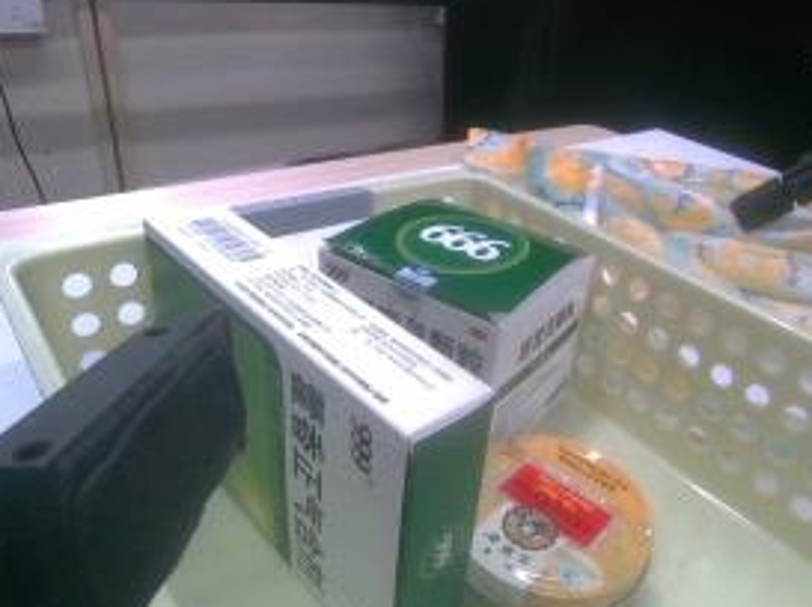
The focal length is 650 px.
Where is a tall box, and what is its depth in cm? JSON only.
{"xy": [355, 471], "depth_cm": 16.2}
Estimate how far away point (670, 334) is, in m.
0.262
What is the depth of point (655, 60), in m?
1.180
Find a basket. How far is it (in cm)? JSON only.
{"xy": [792, 563], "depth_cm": 23.7}
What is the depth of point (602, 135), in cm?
77.1
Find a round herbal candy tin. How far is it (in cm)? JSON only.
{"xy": [560, 540], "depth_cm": 20.6}
